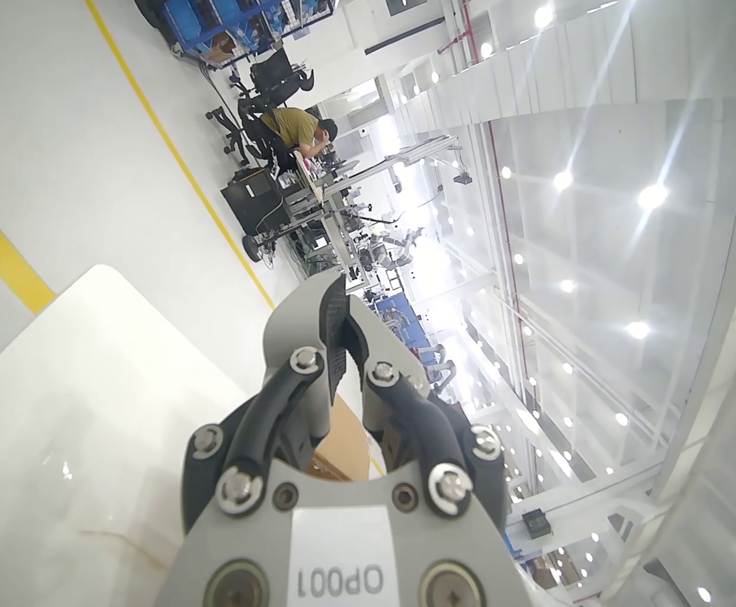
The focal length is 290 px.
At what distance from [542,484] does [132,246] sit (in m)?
9.685

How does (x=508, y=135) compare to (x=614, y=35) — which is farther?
(x=508, y=135)

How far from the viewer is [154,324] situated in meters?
0.445

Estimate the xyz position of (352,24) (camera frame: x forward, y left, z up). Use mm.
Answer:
(5377, 296, 5662)

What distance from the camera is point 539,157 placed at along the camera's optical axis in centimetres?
488.7

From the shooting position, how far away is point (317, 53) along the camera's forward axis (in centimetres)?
548.1

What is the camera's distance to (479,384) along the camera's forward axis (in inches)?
326.88

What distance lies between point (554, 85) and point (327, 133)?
8.998 feet

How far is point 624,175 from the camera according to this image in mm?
3594

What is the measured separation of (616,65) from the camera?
2459 millimetres

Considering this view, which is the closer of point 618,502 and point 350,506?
point 350,506

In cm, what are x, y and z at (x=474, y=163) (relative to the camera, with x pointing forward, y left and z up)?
(620.2, -233.0, 304.2)

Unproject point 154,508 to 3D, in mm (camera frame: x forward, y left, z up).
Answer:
(317, 257, -249)

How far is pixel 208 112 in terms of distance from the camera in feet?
9.606

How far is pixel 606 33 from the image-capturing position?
2376 millimetres

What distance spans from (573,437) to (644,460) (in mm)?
1601

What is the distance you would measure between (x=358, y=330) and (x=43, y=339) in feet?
1.260

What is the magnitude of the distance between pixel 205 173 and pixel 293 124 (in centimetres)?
114.5

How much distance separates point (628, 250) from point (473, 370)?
16.696ft

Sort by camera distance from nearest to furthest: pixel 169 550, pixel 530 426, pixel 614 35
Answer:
pixel 169 550, pixel 614 35, pixel 530 426

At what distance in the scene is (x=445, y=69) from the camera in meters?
6.115

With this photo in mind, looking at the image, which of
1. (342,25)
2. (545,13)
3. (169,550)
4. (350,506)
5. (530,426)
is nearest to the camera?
(350,506)

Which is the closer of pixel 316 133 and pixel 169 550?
pixel 169 550
